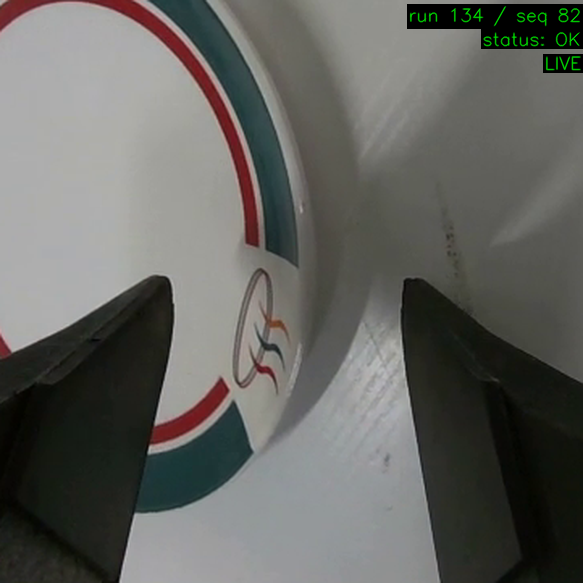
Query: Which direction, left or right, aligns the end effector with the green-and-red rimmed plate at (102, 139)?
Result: Left
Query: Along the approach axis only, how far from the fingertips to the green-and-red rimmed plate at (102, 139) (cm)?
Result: 5.4 cm
